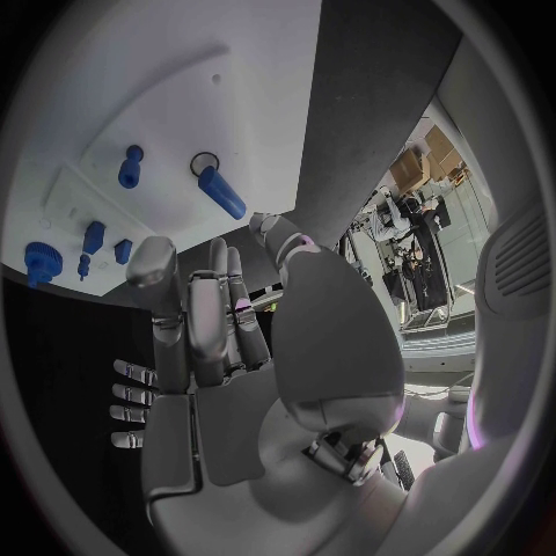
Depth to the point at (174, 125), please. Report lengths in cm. 6.4 cm
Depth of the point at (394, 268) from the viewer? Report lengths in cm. 247.0 cm
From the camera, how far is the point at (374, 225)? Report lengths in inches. 85.1 in
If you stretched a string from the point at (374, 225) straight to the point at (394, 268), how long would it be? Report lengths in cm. 91.4 cm
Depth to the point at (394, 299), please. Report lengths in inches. 99.0 in
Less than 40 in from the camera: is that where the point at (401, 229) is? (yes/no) no
